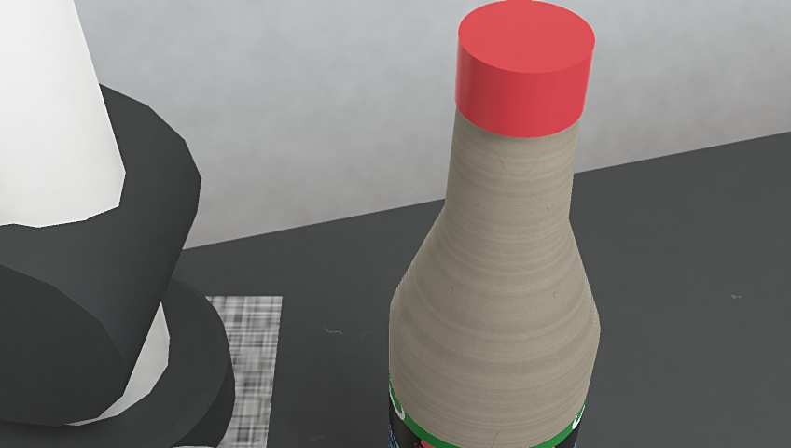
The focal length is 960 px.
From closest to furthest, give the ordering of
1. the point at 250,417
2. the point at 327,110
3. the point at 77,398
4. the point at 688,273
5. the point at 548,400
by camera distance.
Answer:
the point at 548,400 < the point at 77,398 < the point at 250,417 < the point at 688,273 < the point at 327,110

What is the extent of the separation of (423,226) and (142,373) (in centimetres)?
18.3

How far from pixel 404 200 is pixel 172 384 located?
0.590m

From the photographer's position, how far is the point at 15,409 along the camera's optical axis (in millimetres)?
339

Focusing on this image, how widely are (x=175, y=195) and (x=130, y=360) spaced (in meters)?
0.067

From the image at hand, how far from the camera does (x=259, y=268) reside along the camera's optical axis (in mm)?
480

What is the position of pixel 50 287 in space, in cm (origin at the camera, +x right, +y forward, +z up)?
(-10.5, 29.1, -1.9)

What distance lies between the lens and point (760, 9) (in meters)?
0.925

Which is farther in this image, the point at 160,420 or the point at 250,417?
the point at 250,417

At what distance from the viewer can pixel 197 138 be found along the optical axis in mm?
836

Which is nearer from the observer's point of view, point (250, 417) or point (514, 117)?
point (514, 117)

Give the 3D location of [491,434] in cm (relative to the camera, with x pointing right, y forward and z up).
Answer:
(2.6, 26.1, -5.7)

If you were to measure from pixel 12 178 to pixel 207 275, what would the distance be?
0.194 m

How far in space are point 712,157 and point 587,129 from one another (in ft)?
1.386

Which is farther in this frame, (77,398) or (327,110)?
(327,110)

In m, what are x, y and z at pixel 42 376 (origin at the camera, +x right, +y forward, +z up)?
(-0.119, 0.323, -0.052)

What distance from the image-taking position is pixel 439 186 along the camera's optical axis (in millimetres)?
958

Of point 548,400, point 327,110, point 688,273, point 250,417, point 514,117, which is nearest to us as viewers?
point 514,117

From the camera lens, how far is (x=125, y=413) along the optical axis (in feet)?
1.220

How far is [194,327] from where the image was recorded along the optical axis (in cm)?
40.4

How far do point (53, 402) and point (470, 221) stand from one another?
0.597ft

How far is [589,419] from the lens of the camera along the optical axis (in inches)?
16.29

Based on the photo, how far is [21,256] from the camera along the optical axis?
0.292 m
